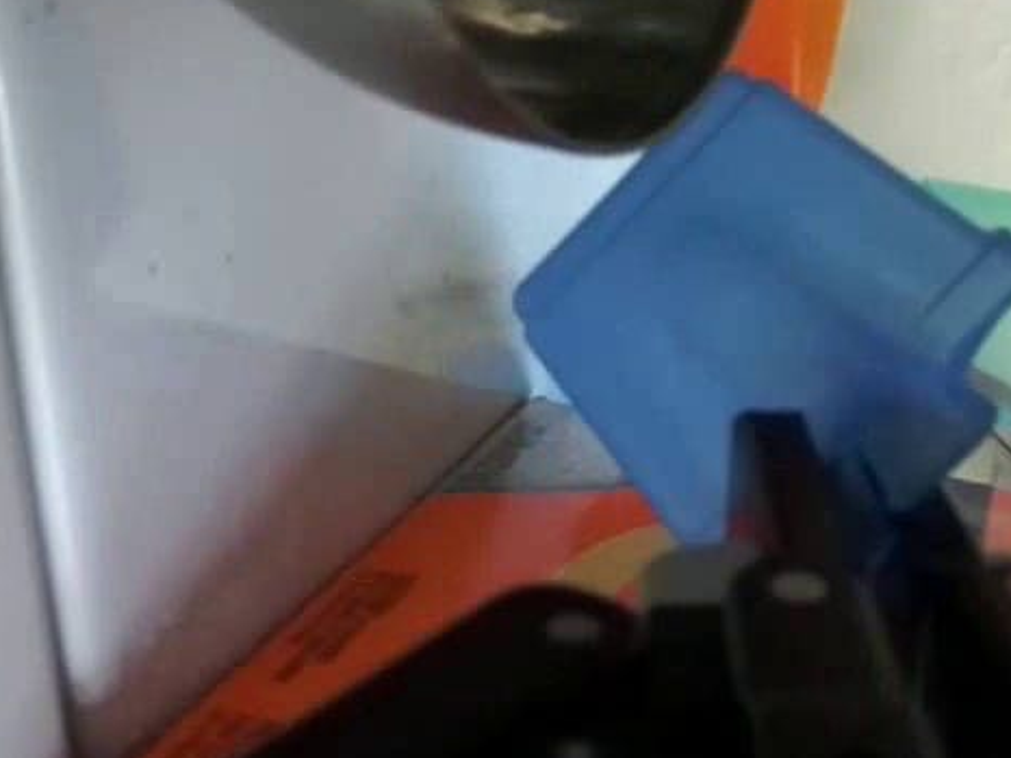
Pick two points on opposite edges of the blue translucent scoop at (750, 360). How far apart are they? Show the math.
True size ≈ 4.8 cm
Edge pixels: (631, 480), (922, 189)
Size in pixels = √((922 - 631)² + (480 - 189)²) = 412 px
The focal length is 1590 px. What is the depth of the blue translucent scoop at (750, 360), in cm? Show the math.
Depth = focal length · true size / size in pixels = 1590 · 4.8 / 412 = 18.5 cm
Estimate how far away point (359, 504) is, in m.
0.323
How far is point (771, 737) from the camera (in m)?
0.099
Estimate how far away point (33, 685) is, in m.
0.217
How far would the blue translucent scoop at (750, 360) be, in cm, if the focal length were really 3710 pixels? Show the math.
Depth = focal length · true size / size in pixels = 3710 · 4.8 / 412 = 43.2 cm
